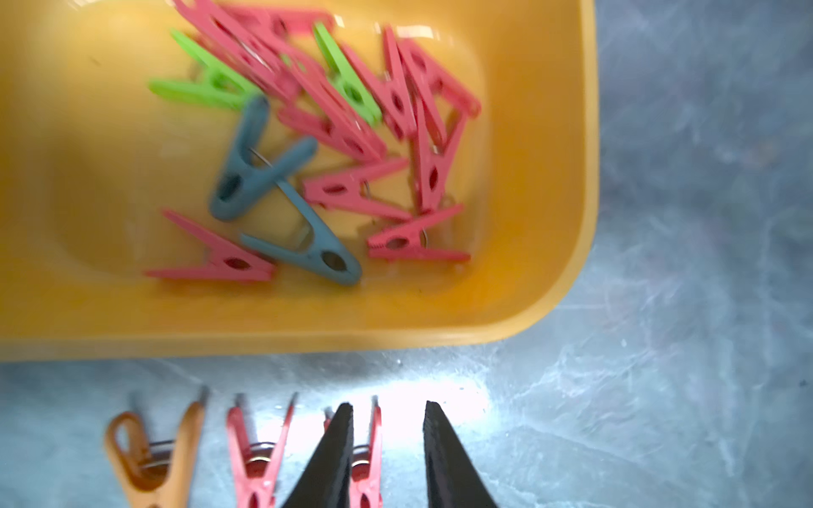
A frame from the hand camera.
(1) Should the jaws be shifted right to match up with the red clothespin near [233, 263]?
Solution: No
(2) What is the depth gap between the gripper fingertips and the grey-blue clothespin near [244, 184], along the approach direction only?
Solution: Approximately 2.7 inches
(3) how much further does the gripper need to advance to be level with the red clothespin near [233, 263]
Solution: Approximately 2.2 inches
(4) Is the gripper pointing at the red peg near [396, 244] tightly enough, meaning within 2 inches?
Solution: Yes
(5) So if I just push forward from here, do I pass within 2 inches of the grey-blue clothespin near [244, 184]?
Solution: No
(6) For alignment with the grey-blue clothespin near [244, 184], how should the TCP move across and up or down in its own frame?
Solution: 2.7 inches left; 2.2 inches up
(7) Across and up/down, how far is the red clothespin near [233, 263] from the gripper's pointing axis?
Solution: 3.0 inches left; 1.0 inches up
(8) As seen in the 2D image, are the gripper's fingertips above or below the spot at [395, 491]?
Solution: Above
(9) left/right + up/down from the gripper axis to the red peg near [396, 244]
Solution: 0.1 inches right; 1.0 inches up
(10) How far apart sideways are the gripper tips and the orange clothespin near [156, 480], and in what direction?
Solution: 4.2 inches left
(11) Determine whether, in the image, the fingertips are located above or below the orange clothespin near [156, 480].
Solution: Above
